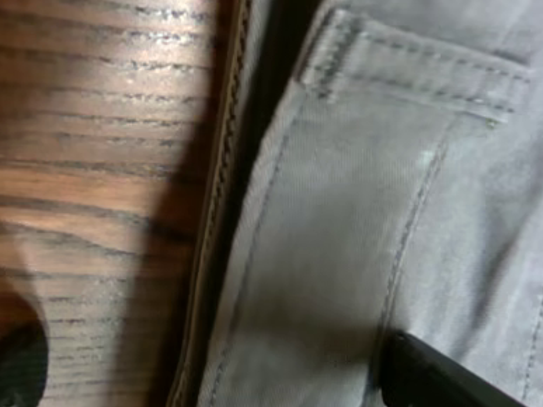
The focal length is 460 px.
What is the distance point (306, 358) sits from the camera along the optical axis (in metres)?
0.097

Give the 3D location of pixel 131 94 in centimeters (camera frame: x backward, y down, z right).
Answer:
(-7.7, -1.9, -2.5)

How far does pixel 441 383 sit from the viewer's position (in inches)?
3.02

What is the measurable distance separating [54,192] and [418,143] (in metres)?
0.068

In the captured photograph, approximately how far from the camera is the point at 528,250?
0.375ft

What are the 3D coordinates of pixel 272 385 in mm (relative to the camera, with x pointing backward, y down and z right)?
(-97, 38, 0)

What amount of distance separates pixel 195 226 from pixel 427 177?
4.7 cm

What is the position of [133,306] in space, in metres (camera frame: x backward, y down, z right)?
(-0.096, 0.022, -0.030)

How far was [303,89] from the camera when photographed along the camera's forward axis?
0.077m

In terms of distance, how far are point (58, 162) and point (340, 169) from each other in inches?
1.99

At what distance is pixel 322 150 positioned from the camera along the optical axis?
0.269 feet

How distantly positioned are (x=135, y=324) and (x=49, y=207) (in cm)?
3.4

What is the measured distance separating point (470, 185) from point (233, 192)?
51 mm

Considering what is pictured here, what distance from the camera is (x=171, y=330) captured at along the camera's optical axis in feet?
0.335

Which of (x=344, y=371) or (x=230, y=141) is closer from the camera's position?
(x=230, y=141)

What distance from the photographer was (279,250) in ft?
0.283

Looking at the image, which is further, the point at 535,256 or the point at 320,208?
the point at 535,256

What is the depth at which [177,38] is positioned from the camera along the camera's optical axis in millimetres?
76

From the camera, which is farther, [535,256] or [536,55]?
[535,256]

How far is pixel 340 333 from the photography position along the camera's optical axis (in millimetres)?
97

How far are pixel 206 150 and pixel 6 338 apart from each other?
0.051m
